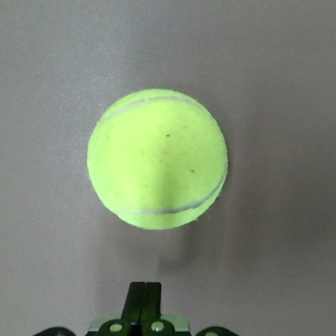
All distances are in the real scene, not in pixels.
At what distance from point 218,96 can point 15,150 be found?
0.391ft

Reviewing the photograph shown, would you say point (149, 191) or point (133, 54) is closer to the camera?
point (149, 191)

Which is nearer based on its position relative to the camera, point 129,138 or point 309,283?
point 129,138

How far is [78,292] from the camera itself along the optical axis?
0.194m

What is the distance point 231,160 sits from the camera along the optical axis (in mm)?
186

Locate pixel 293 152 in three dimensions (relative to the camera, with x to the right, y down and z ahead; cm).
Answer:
(7.0, -0.9, 18.5)

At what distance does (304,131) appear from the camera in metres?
0.184

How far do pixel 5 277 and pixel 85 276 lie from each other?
0.161 feet

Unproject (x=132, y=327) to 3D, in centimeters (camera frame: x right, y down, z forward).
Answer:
(-1.3, 5.9, 11.9)

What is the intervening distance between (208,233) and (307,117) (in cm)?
8.6

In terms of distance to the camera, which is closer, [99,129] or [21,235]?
[99,129]

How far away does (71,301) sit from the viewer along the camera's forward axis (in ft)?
0.639

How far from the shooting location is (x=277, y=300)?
0.193 meters

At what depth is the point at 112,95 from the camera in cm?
18.3

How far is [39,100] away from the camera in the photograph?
18.4cm

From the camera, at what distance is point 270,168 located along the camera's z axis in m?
0.186

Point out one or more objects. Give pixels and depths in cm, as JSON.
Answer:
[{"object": "ball", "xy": [158, 159], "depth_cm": 14.1}]

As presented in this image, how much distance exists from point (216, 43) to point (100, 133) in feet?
0.272
